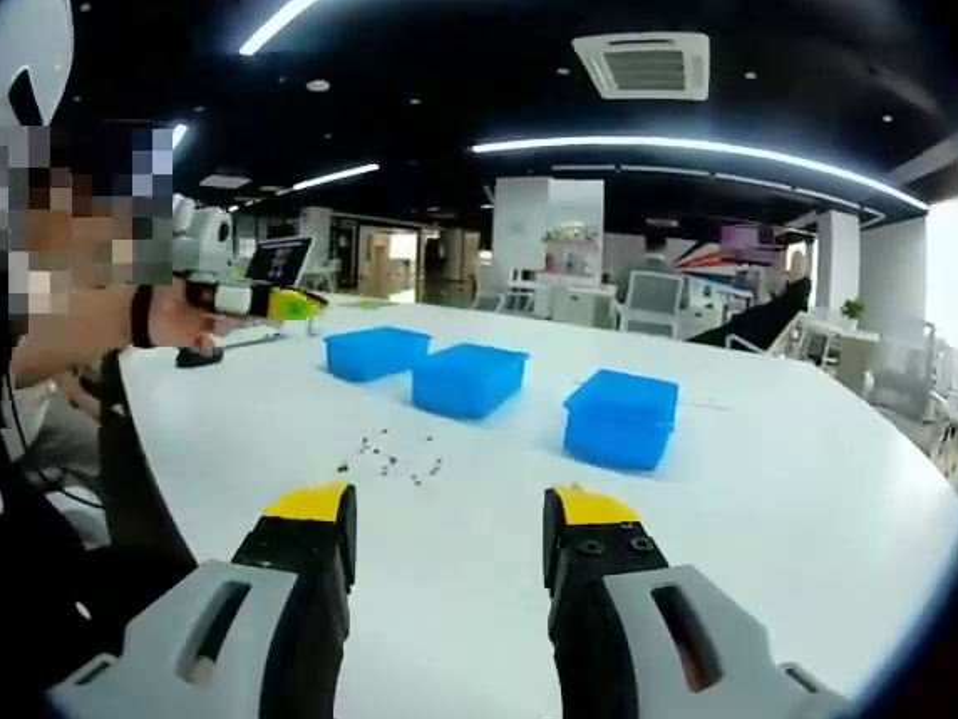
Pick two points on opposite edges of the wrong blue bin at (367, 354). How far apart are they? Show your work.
Actual size ≈ 17.9 cm
Edge pixels: (326, 361), (427, 345)
Size in the image = sqrt((427 - 326)^2 + (361 - 345)^2) = 102 px
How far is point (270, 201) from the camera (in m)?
4.68
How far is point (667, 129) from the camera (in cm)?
259.2
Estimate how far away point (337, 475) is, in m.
0.29
